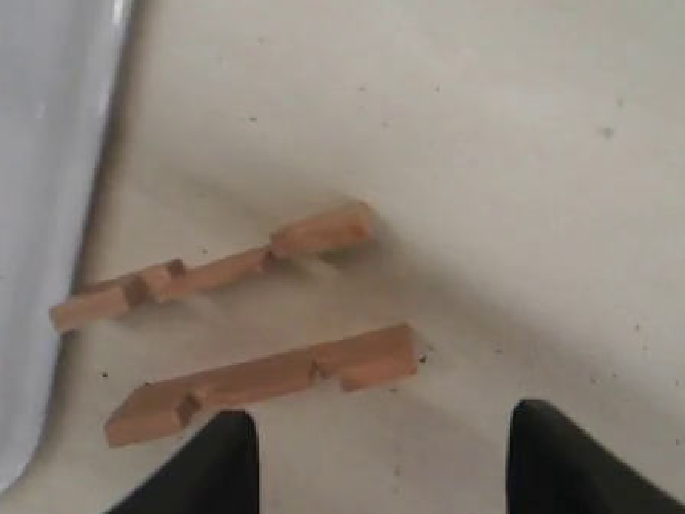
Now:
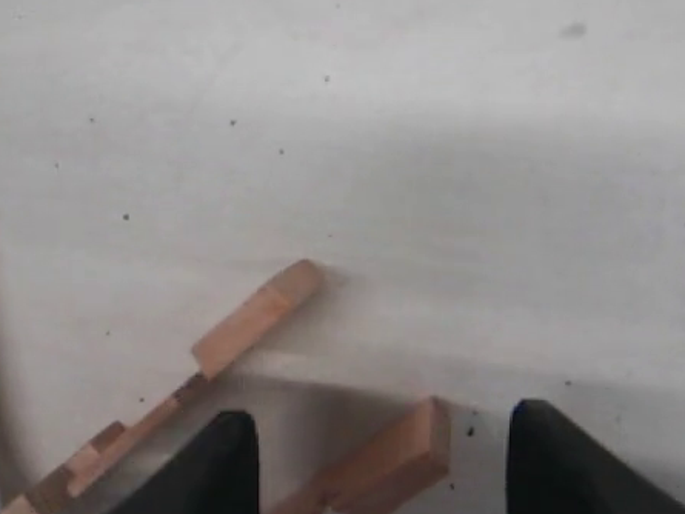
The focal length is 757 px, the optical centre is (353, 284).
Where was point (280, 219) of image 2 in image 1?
[362, 169]
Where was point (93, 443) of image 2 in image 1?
[166, 267]
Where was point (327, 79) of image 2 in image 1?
[437, 89]
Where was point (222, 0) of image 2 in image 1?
[389, 1]
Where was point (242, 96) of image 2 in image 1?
[374, 73]
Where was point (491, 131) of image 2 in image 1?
[527, 173]
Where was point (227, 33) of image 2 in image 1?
[383, 25]
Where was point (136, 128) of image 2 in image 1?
[288, 60]
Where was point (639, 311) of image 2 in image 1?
[565, 326]
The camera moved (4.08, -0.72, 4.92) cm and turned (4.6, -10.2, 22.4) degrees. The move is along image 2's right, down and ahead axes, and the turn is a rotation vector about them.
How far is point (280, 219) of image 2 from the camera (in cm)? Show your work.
Match in image 1: (362, 169)
Lens distortion: small
Without the rotation = (362, 169) rotated by (-4.6, 10.2, -22.4) degrees = (461, 207)
Disparity in x = 461 - 280 = 181 px
Pixels from centre = 461 - 353 = 108 px
Depth = (focal length × move right - pixels from centre × move ahead) / disparity = (757 × 4.08 - 108 × 4.92) / 181 = (3088.56 - 531.36) / 181 = 2557.2 / 181 = 14.1 cm
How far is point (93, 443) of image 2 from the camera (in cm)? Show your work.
Match in image 1: (166, 267)
Lens distortion: small
Without the rotation = (166, 267) rotated by (-4.6, 10.2, -22.4) degrees = (320, 371)
Disparity in x = 320 - 93 = 227 px
Pixels from centre = 320 - 353 = -33 px
Depth = (focal length × move right - pixels from centre × move ahead) / disparity = (757 × 4.08 - (-33) × 4.92) / 227 = (3088.56 - (-162.36)) / 227 = 3250.92 / 227 = 14.3 cm
